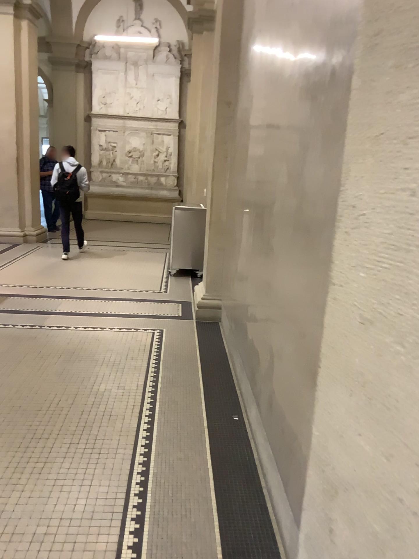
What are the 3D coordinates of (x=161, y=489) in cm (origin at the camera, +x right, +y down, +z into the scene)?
(-23, 101, 222)

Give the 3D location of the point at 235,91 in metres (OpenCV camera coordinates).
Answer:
(0.23, -1.68, 4.18)

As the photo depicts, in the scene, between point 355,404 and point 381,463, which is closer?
point 381,463

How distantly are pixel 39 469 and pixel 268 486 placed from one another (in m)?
1.14

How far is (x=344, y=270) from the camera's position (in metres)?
0.86

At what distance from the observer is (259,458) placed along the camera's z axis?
245 cm

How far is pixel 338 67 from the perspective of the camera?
148 centimetres

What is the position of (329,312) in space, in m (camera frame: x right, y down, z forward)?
(0.24, 0.07, 0.94)

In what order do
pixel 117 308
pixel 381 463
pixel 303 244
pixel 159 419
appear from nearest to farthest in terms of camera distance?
pixel 381 463 → pixel 303 244 → pixel 159 419 → pixel 117 308

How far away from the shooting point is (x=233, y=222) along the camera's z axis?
4.19 metres

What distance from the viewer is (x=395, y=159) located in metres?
0.69

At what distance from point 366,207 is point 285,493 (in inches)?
57.5

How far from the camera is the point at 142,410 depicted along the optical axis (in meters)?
2.93

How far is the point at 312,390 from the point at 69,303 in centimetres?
358

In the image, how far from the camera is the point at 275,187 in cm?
241

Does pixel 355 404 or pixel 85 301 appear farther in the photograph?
pixel 85 301

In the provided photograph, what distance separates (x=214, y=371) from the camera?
11.8 feet

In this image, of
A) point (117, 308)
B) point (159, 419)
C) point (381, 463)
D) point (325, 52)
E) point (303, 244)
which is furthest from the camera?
point (117, 308)

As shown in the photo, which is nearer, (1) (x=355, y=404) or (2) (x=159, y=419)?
(1) (x=355, y=404)

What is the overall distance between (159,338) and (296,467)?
2587 mm

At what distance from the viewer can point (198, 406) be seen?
3051 mm

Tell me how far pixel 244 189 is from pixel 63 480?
222 cm

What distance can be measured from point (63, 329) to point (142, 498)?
2.43m
